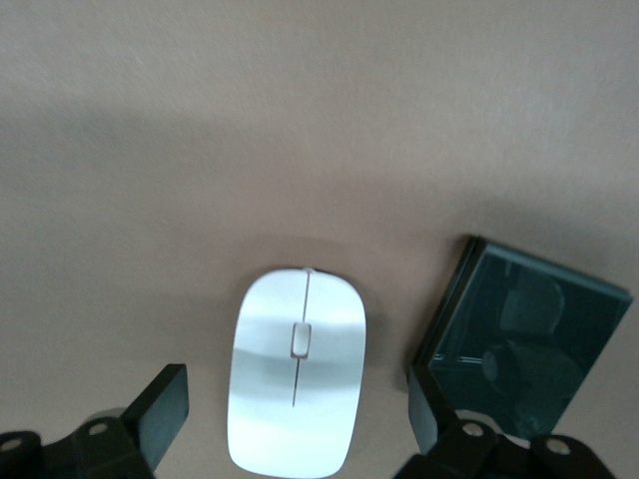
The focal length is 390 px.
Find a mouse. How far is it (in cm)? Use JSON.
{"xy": [301, 328], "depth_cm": 15.8}
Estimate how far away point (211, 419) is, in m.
0.198
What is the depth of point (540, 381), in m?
0.177
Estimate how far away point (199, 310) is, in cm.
18.2
